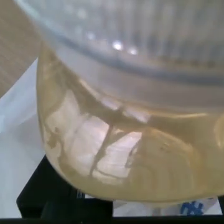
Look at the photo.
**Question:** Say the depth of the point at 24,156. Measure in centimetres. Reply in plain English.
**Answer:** Depth: 21.5 cm.

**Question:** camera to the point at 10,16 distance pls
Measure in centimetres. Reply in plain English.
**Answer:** Somewhere near 39.0 cm.

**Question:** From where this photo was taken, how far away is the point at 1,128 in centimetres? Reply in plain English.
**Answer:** Looks like 19.2 cm.

